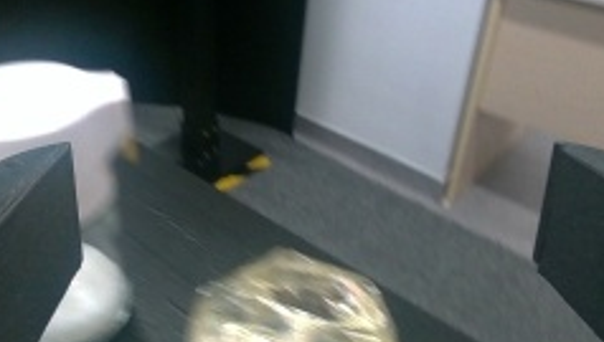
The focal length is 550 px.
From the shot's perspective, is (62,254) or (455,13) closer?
(62,254)

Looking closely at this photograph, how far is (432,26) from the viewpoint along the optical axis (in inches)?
59.41

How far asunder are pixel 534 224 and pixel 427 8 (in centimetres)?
70.3

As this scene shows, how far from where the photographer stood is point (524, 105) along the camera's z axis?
1.420m

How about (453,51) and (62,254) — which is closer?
(62,254)

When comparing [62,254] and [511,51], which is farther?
[511,51]

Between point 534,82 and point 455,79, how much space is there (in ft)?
0.710

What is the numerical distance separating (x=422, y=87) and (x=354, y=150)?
0.352 meters

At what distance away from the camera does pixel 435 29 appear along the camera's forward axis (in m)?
1.503

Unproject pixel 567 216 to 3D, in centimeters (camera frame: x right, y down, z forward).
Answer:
(4.4, 0.7, 9.6)

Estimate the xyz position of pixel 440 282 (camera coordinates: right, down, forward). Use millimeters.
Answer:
(322, 261, 1350)

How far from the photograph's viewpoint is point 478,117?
1578 millimetres

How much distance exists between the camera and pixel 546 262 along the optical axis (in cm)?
10.3

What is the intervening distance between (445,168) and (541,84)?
40.6 cm

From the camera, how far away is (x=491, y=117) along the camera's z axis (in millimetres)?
1677

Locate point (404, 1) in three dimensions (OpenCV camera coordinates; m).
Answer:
(0.284, -0.474, 1.531)

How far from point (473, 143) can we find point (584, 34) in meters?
0.473

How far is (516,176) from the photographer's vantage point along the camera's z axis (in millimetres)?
1885

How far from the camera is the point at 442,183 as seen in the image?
170.6 centimetres

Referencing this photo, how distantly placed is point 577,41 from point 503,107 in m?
0.255

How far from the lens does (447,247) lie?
1.458 metres
